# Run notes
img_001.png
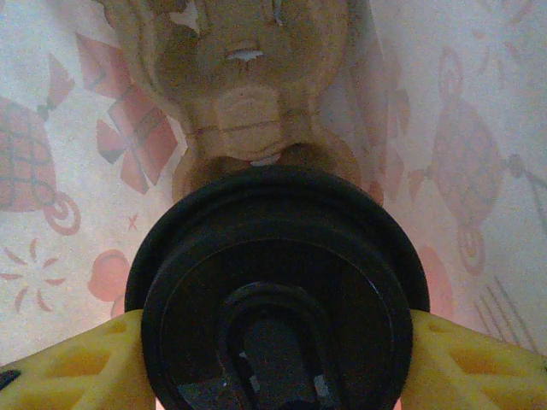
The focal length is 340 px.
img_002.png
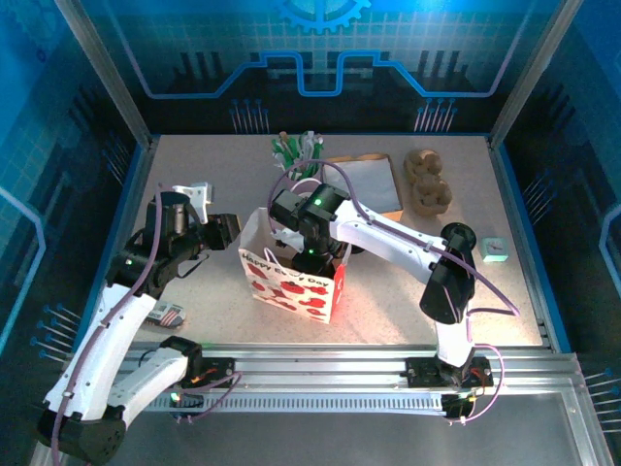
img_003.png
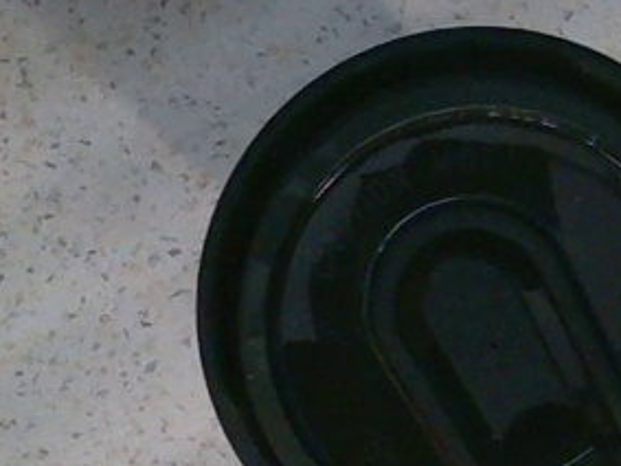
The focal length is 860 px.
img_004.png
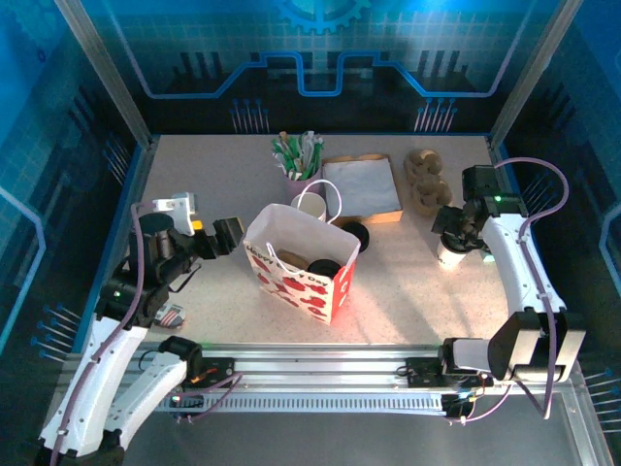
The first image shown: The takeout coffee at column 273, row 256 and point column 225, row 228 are 0.5 in apart.
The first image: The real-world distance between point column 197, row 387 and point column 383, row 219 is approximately 2.5 in.
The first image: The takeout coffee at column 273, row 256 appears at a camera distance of 3.0 in.
